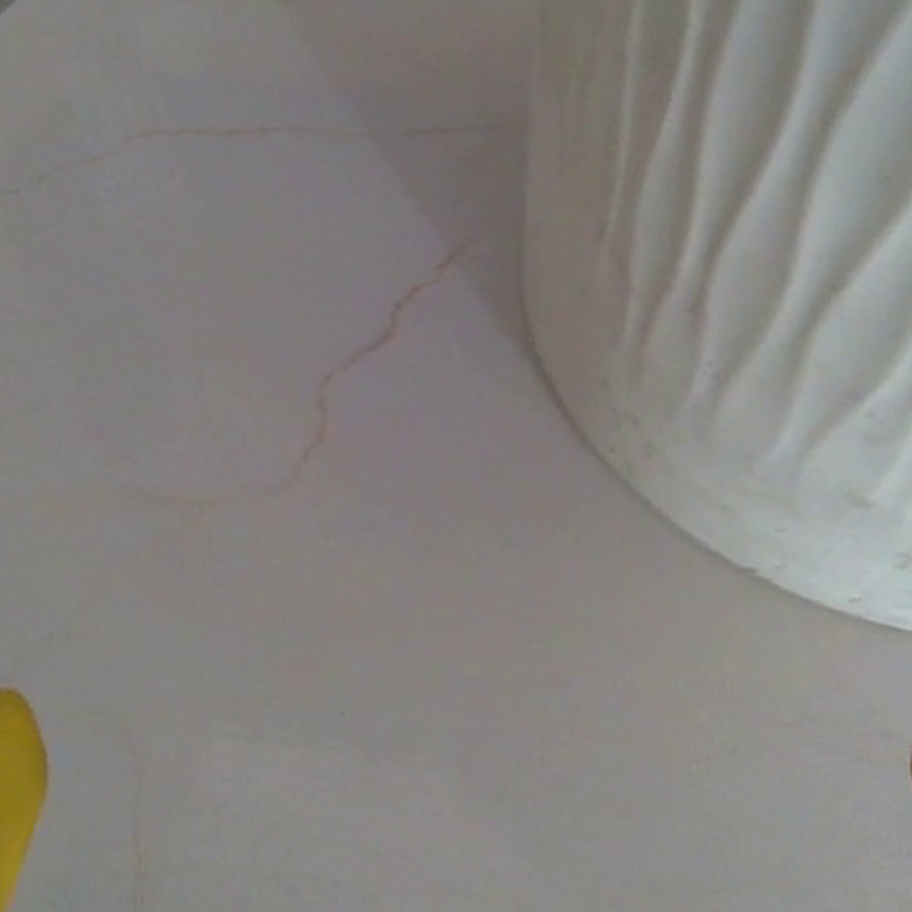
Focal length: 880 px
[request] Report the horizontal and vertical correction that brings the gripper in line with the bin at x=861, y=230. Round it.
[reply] 6 centimeters right and 4 centimeters up.
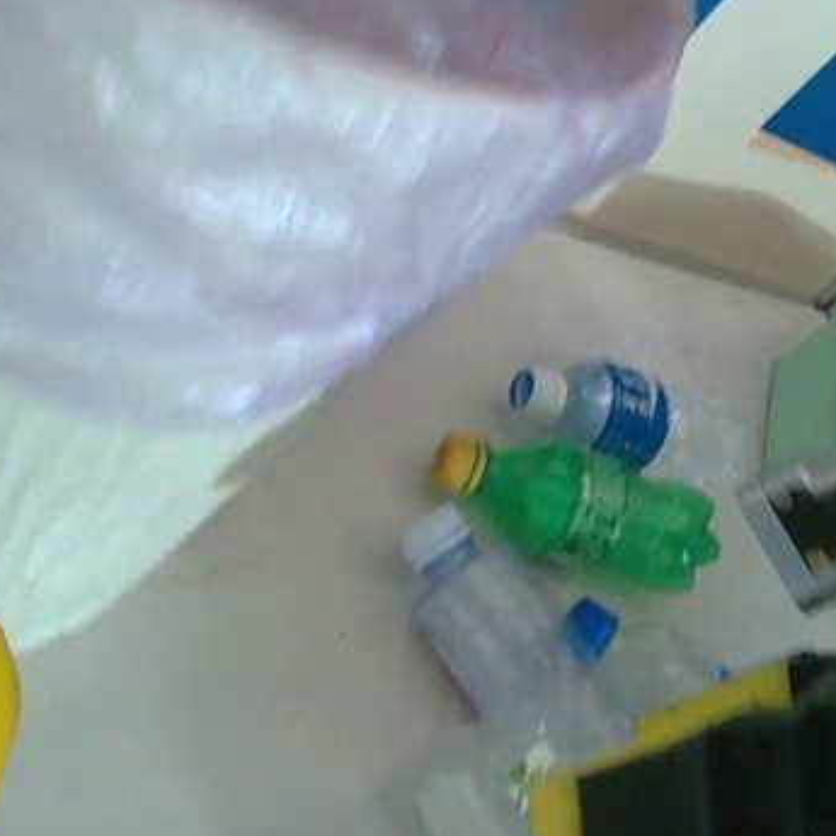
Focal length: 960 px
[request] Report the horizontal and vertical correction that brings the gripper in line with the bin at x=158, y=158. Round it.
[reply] 5 centimeters left and 3 centimeters up.
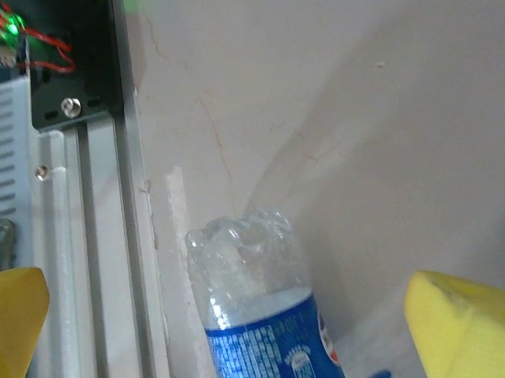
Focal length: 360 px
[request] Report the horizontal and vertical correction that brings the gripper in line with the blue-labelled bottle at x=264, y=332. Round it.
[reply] 2 centimeters right and 6 centimeters down.
